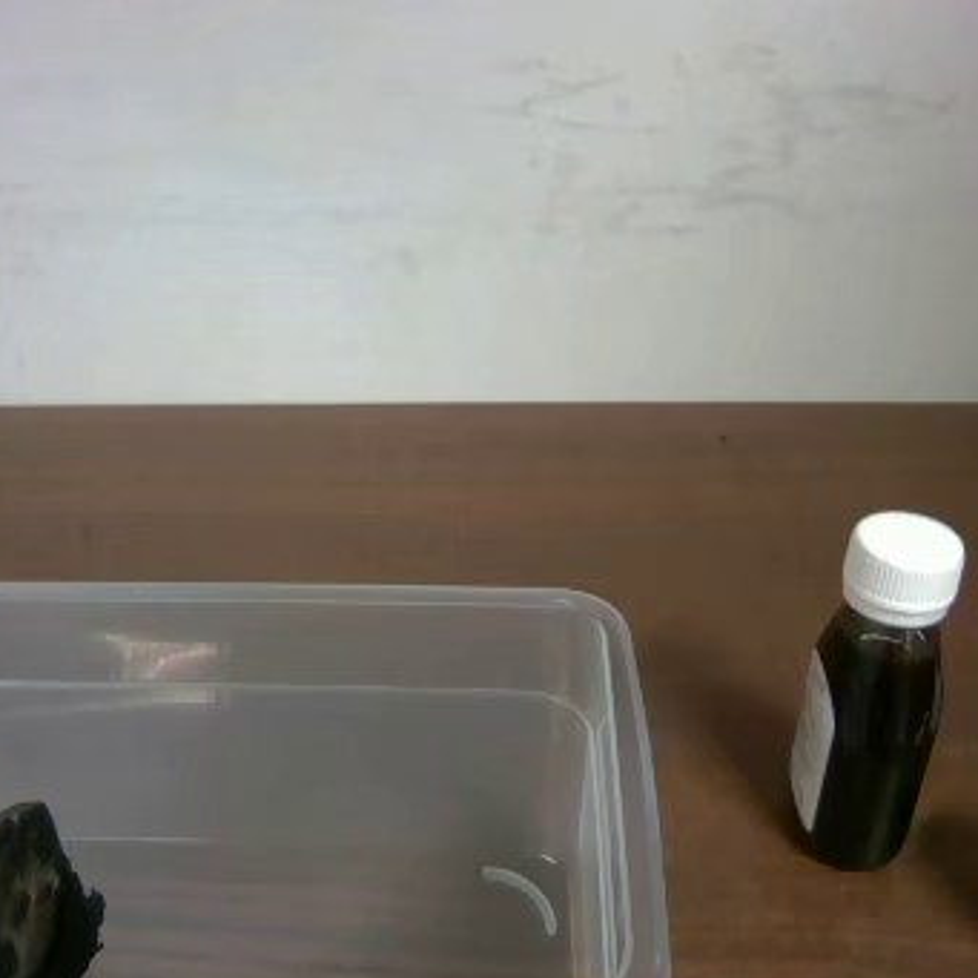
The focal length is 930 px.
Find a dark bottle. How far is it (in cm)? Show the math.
Pixel: (873, 684)
Edges: (811, 677), (940, 704)
Span in pixels = sqrt((940 - 811)^2 + (704 - 677)^2) = 132 px
Actual span ≈ 3.7 cm
Distance from the camera = focal length * actual span / span in pixels = 930 * 3.7 / 132 = 26.1 cm
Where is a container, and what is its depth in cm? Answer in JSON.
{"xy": [336, 764], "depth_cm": 29.3}
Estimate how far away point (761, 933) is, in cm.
28.2
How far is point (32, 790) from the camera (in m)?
0.304
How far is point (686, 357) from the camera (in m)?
0.624
